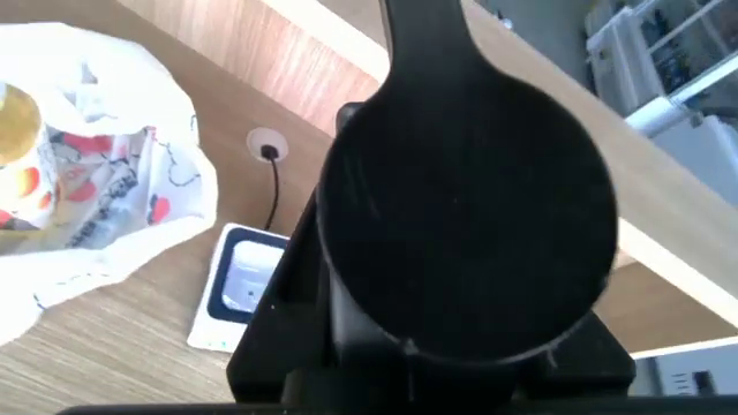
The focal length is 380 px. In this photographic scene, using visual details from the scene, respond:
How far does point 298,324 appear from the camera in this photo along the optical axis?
0.249 ft

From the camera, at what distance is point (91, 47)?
14.02 inches

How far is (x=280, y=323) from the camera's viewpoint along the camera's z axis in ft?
0.252

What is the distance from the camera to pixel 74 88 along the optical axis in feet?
1.227

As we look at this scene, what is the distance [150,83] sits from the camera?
1.227ft
